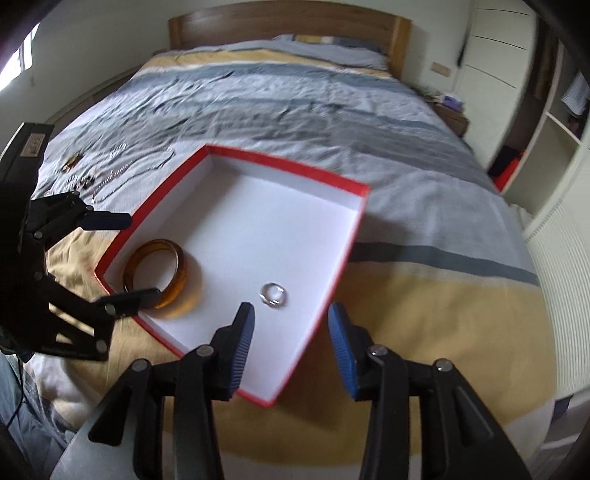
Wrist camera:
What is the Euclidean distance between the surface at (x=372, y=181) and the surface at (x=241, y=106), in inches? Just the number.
14.6

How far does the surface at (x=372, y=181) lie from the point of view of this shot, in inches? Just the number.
11.1

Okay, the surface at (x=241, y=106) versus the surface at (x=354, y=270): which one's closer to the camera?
surface at (x=354, y=270)

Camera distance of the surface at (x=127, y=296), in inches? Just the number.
5.0

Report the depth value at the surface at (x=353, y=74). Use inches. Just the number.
32.6

